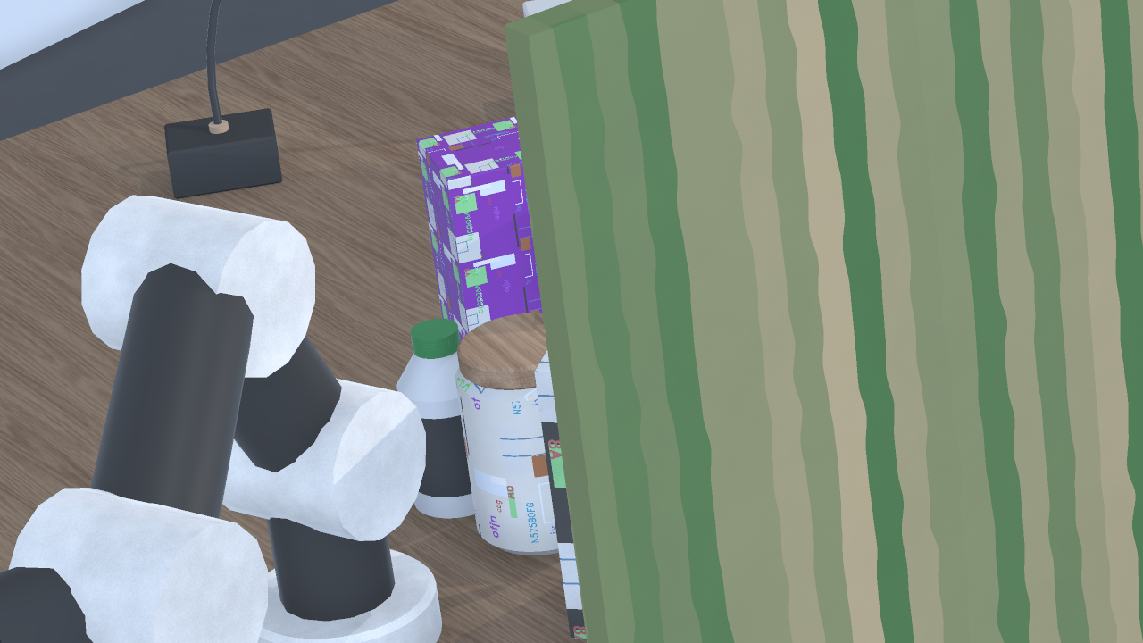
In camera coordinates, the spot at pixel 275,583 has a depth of 2.59 m.
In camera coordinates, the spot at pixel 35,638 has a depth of 2.13 m.
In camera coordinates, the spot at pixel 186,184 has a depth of 3.20 m.
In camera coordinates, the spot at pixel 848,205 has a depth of 2.02 m.
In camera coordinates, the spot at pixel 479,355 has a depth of 2.62 m.
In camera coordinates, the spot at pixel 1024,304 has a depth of 2.10 m.
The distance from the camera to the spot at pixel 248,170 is 3.20 m.
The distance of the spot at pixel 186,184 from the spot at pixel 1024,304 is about 1.22 m.
